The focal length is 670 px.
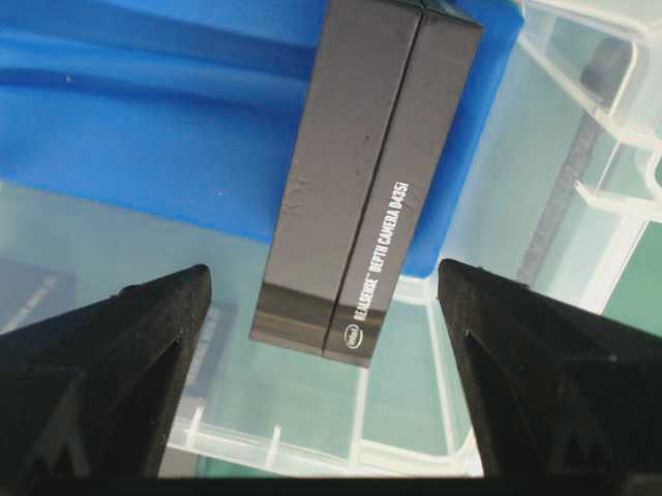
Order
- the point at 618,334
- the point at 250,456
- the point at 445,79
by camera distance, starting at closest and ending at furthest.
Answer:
the point at 618,334, the point at 445,79, the point at 250,456

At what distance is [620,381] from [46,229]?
1.151ft

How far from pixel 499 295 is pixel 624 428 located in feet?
0.16

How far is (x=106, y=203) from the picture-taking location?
367 mm

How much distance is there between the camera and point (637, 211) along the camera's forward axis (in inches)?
7.76

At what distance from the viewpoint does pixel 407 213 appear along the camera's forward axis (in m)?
0.25

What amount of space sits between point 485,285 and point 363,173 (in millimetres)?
122

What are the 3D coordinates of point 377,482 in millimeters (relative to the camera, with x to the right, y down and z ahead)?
(5, 24, 72)

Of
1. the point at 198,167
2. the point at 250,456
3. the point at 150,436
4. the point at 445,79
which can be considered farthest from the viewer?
the point at 198,167

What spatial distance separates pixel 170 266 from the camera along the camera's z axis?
14.83 inches

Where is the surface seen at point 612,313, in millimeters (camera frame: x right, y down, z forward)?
(168, 33, 394)

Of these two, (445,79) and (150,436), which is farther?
(445,79)

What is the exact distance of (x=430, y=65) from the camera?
22.8cm

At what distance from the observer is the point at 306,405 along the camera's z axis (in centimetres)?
29.1

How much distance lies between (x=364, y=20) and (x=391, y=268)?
0.303 ft

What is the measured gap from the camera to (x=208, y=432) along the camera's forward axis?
266 mm

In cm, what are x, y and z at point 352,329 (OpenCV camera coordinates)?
(1.0, 3.0, 27.5)

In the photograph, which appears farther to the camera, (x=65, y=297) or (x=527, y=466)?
(x=65, y=297)

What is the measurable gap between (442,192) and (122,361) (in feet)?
0.85

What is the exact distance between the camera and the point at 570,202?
0.710ft

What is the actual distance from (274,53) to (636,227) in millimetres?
190

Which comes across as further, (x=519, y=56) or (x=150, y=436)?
(x=519, y=56)

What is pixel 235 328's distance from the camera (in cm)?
32.6
